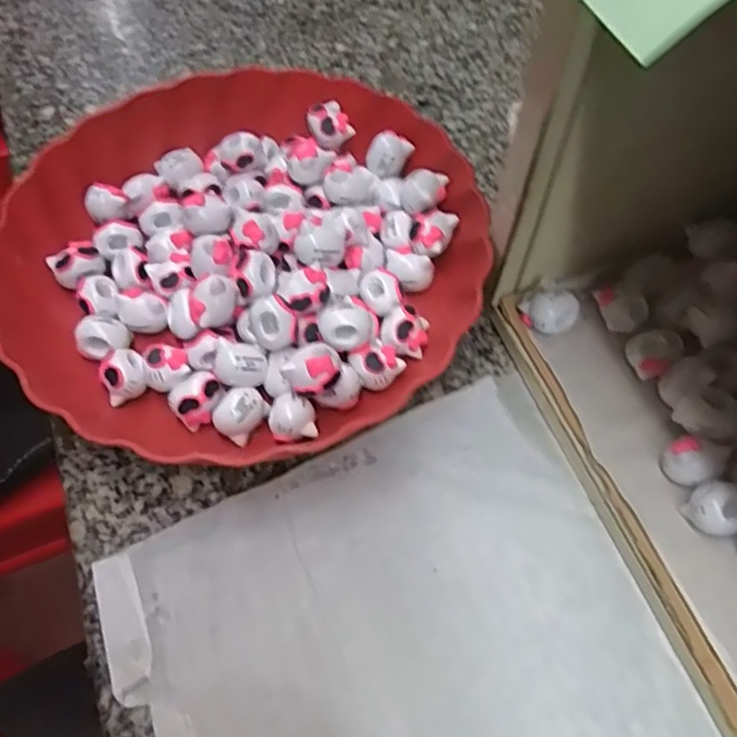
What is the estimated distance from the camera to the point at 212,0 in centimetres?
54.2

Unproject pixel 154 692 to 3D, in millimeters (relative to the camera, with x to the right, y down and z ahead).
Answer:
(-86, 130, 268)

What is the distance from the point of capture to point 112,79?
48.6 centimetres

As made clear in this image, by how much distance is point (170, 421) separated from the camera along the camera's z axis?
326 millimetres

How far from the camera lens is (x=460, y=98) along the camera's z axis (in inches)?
18.51

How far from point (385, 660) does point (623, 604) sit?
0.10m

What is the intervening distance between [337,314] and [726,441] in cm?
18.1

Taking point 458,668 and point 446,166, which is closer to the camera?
point 458,668

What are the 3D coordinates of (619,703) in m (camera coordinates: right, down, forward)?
(0.100, 0.133, 0.264)

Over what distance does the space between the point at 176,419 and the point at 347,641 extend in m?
0.13

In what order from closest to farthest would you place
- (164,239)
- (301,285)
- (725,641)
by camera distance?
(725,641)
(301,285)
(164,239)

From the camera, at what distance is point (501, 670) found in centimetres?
27.2

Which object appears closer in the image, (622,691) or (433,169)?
(622,691)

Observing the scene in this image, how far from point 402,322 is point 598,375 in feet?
0.33

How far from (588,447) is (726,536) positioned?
0.214 ft

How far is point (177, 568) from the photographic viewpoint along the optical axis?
0.955 feet

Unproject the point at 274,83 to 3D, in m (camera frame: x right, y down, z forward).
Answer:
(-0.057, -0.174, 0.398)

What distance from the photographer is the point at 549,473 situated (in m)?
0.31

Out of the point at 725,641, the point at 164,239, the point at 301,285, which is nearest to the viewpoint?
the point at 725,641

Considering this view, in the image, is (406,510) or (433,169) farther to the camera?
(433,169)

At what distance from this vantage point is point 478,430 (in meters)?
0.31

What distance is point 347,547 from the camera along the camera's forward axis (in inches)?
11.54

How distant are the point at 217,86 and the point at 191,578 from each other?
0.930 feet
